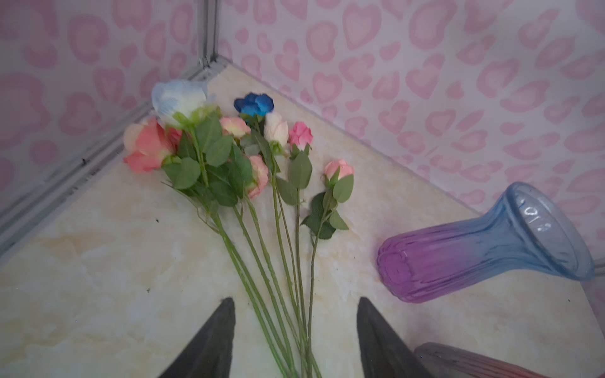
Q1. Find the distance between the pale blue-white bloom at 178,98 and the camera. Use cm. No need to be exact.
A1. 28 cm.

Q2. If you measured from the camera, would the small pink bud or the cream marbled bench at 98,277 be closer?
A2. The cream marbled bench.

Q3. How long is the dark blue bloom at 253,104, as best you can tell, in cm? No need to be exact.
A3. 8 cm.

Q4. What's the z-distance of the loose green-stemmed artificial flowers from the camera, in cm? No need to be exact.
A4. 34 cm.

